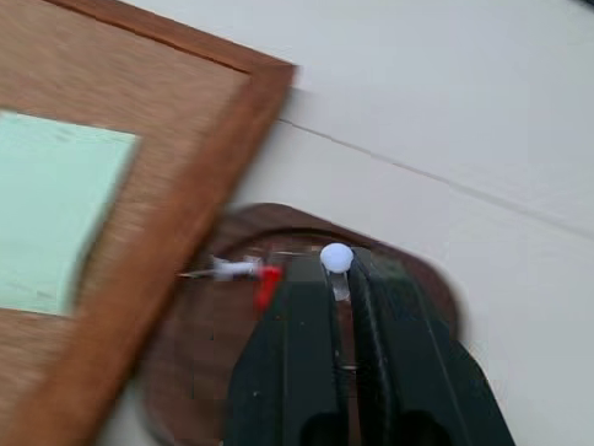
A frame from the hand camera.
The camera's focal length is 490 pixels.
Give the depth of point (31, 441) relative to the camera.
A: 107 mm
B: 57 mm
Answer: A
Could you check if point (125, 415) is closer to the camera than 300 mm?
A: Yes
B: No
Answer: A
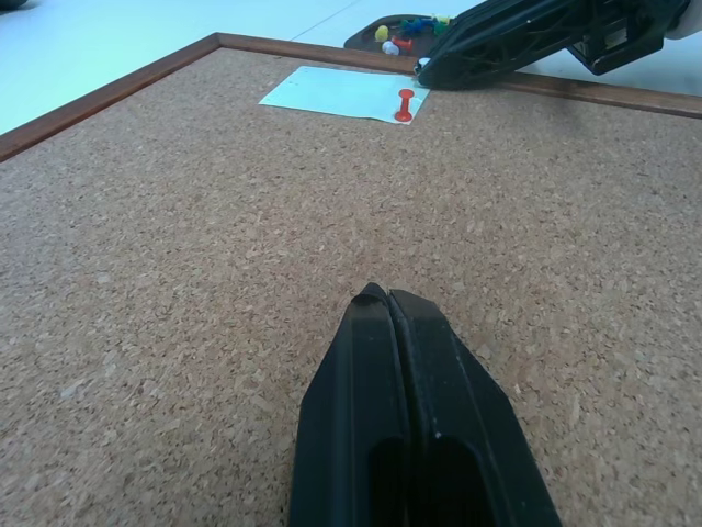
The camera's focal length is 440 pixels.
Give the depth of point (604, 317) relative to the camera.
A: 306 mm
B: 182 mm
C: 109 mm
Answer: C
Could you check if point (621, 459) is closer to the camera than 160 mm?
A: No
B: Yes
Answer: B
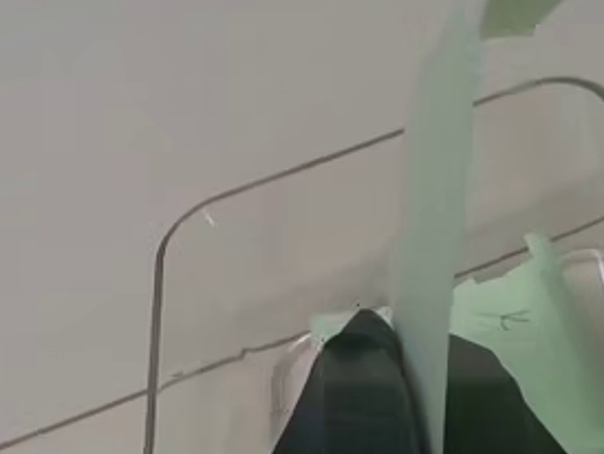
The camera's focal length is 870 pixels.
Give the depth of point (49, 388) relative to the camera.
A: 136 mm
B: 534 mm
C: 270 mm
Answer: C
Could you check if point (578, 397) is closer to the camera than 80 mm?
A: No
B: Yes
Answer: A
